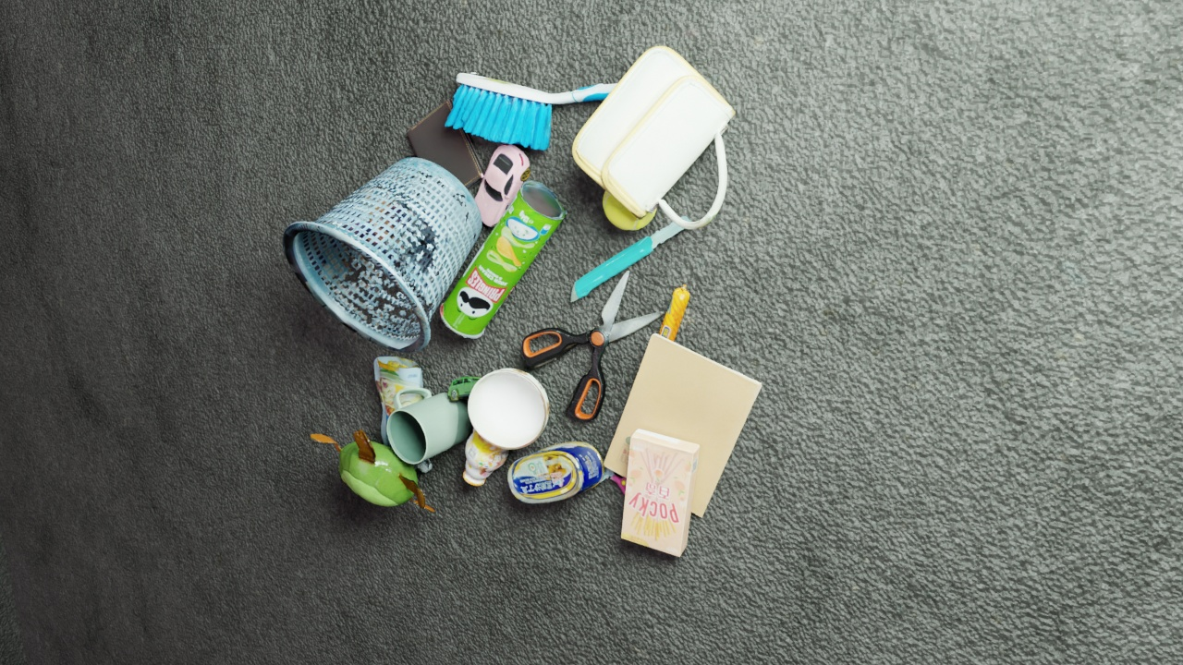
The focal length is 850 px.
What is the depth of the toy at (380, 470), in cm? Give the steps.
Opposite edges: (311, 435), (433, 510)
Actual size parallel to the image plane ≈ 22.3 cm
Size in the image = sqrt((433 - 311)^2 + (510 - 435)^2) = 143 px
Depth = focal length * actual size / size in the image = 850 * 22.3 / 143 = 132.6 cm
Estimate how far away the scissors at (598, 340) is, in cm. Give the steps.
Opposite edges: (524, 368), (629, 273)
Actual size parallel to the image plane ≈ 18.8 cm
Size in the image = sqrt((629 - 524)^2 + (368 - 273)^2) = 142 px
Depth = focal length * actual size / size in the image = 850 * 18.8 / 142 = 112.5 cm
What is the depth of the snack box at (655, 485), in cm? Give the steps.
Opposite edges: (665, 435), (650, 548)
Actual size parallel to the image plane ≈ 14.7 cm
Size in the image = sqrt((665 - 650)^2 + (548 - 435)^2) = 114 px
Depth = focal length * actual size / size in the image = 850 * 14.7 / 114 = 109.6 cm
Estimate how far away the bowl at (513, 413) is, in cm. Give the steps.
Opposite edges: (467, 408), (549, 408)
Actual size parallel to the image plane ≈ 11.4 cm
Size in the image = 549 - 467 = 82 px
Depth = focal length * actual size / size in the image = 850 * 11.4 / 82 = 118.2 cm
